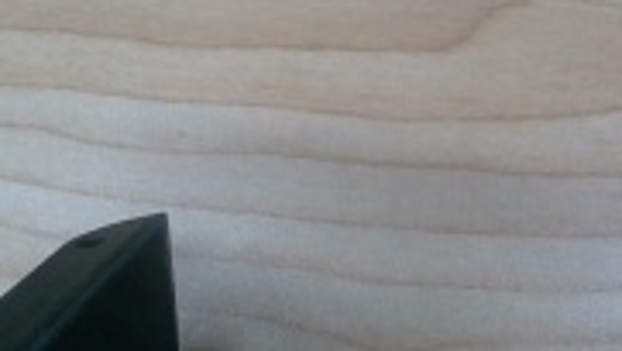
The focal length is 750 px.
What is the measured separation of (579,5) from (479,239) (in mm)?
62

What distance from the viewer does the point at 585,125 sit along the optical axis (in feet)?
0.491

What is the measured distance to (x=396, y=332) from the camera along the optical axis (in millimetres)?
134

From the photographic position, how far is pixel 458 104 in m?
0.155

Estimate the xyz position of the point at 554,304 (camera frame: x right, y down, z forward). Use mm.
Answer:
(45, 24, 133)

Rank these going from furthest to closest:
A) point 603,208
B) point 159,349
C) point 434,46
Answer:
point 434,46, point 603,208, point 159,349

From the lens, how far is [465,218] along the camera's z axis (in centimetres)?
14.3

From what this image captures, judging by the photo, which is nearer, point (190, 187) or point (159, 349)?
point (159, 349)

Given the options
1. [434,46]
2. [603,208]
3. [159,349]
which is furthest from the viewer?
[434,46]

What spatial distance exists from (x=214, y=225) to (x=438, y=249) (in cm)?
4.3

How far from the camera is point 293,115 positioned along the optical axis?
15.8 cm

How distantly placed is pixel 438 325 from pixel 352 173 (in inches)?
1.39

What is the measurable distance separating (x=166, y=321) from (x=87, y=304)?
0.023 metres

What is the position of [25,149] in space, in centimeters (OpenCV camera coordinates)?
(-5.7, -0.5, 16.0)

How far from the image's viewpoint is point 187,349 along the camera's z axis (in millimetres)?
137

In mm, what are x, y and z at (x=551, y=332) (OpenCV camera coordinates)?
(44, 28, 131)

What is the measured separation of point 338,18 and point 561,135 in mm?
55

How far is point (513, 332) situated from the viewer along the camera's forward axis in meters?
0.132

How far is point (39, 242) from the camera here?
0.150 metres

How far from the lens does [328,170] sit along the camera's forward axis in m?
0.151

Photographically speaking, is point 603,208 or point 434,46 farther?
point 434,46

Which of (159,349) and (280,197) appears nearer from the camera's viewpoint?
(159,349)
